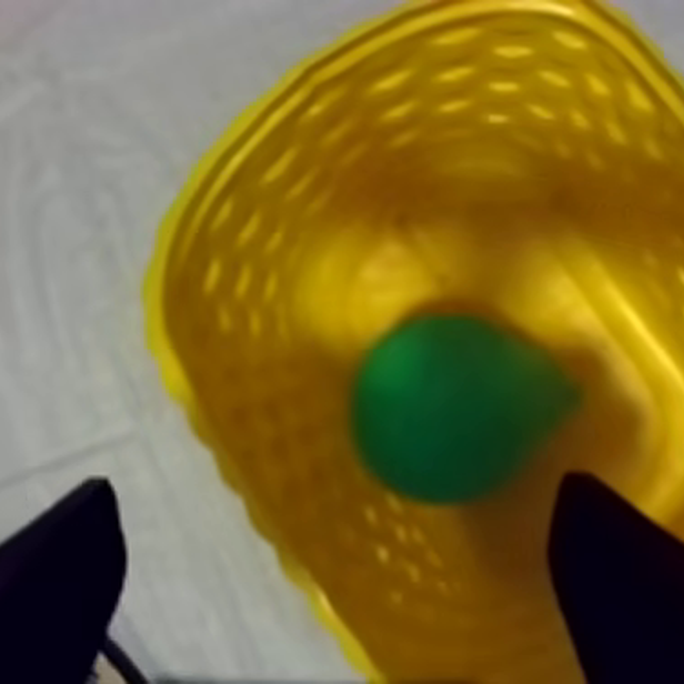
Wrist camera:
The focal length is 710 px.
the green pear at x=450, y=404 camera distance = 11.2in.
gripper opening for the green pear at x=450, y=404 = 3.3in.
